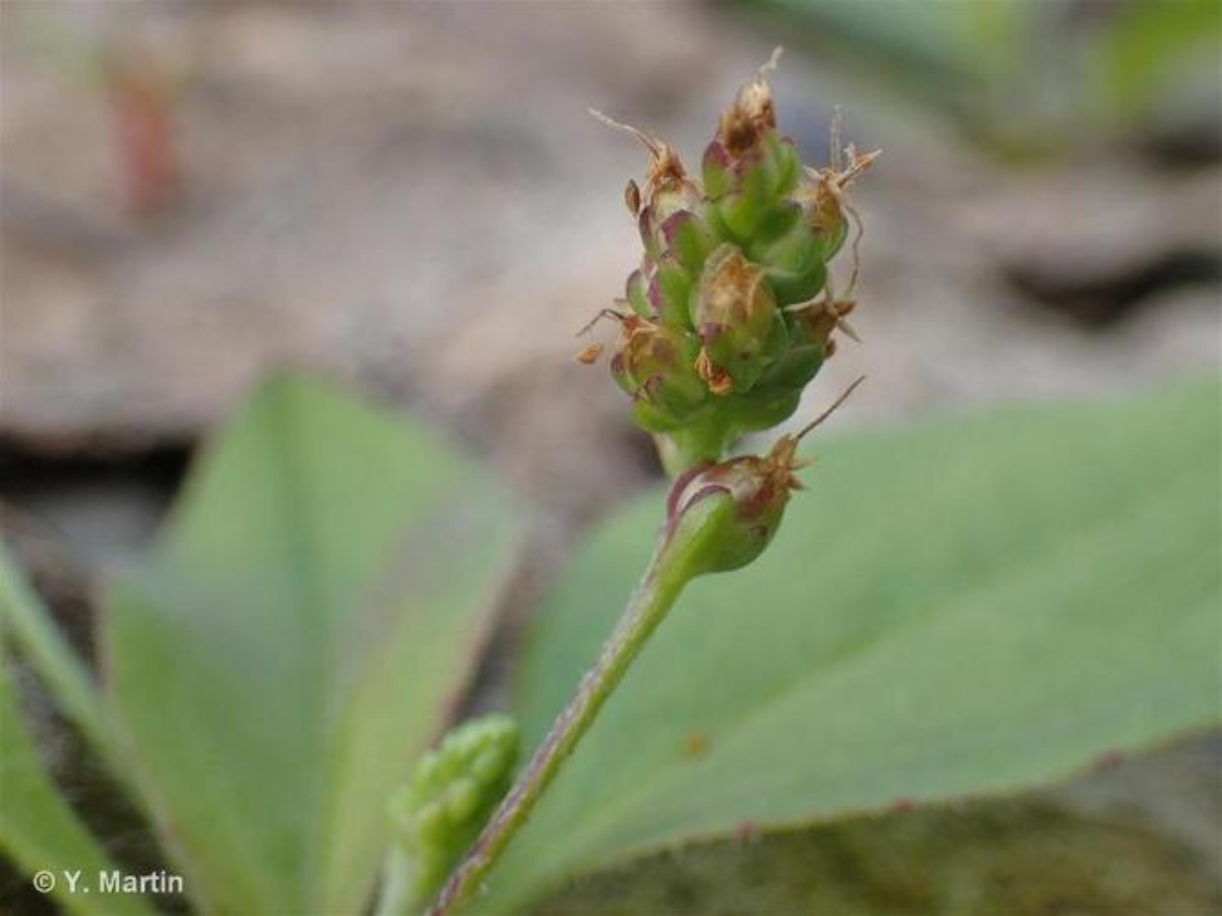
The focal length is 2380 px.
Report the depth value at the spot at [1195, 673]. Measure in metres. about 0.077 m
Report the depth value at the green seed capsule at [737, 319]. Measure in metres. about 0.061 m
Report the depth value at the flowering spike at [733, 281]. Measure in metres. about 0.061 m
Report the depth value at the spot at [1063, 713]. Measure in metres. about 0.077 m
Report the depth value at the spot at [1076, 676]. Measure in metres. about 0.078 m
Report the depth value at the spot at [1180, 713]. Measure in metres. about 0.075 m
